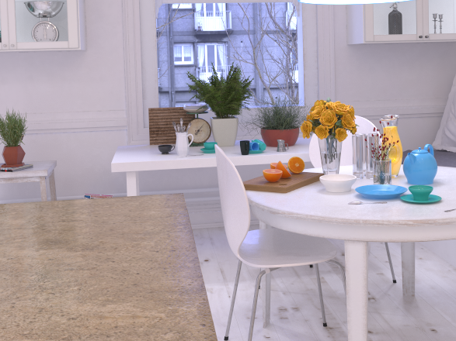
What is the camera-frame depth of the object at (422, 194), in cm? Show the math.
Opposite edges: (408, 188), (433, 188)
True size across the view ≈ 8.8 cm
Size in the image = 433 - 408 = 25 px
Focal length ≈ 690 px
Distance = focal length × true size / size in the image = 690 × 8.8 / 25 = 242.9 cm
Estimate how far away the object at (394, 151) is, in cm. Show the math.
Opposite edges: (388, 115), (397, 175)
True size across the view ≈ 26.5 cm
Size in the image = √((397 - 388)² + (175 - 115)²) = 61 px
Distance = focal length × true size / size in the image = 690 × 26.5 / 61 = 299.8 cm
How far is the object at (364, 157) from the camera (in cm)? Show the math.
Opposite edges: (366, 133), (367, 178)
True size across the view ≈ 19.4 cm
Size in the image = √((367 - 366)² + (178 - 133)²) = 45 px
Distance = focal length × true size / size in the image = 690 × 19.4 / 45 = 297.5 cm
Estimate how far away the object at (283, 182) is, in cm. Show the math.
Opposite edges: (244, 186), (318, 180)
True size across the view ≈ 31.2 cm
Size in the image = √((318 - 244)² + (186 - 180)²) = 74 px
Distance = focal length × true size / size in the image = 690 × 31.2 / 74 = 290.9 cm
